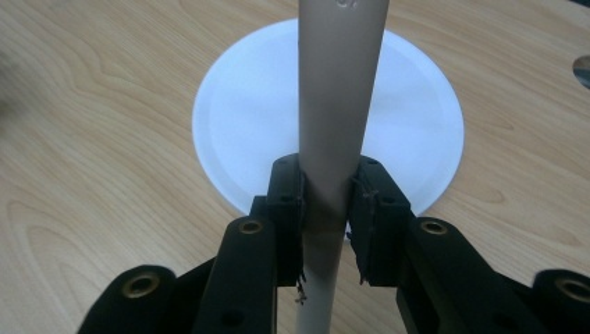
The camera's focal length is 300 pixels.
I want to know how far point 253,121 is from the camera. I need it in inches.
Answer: Close to 9.1 inches.
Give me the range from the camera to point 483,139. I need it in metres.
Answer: Close to 0.235 metres.
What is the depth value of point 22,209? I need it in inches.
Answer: Depth: 8.4 inches.
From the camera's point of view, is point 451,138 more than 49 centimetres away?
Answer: Nope
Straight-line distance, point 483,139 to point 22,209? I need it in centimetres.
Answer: It's about 34.6 centimetres.
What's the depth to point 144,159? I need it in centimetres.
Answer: That's 23.1 centimetres.
